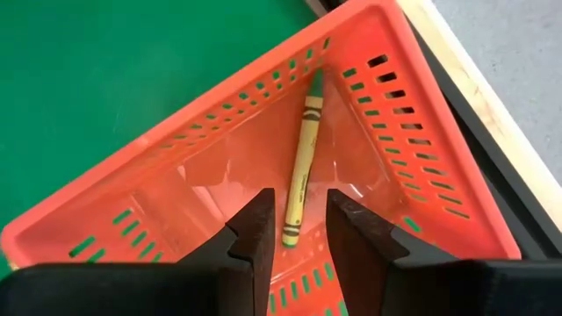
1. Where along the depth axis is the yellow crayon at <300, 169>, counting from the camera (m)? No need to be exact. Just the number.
0.14
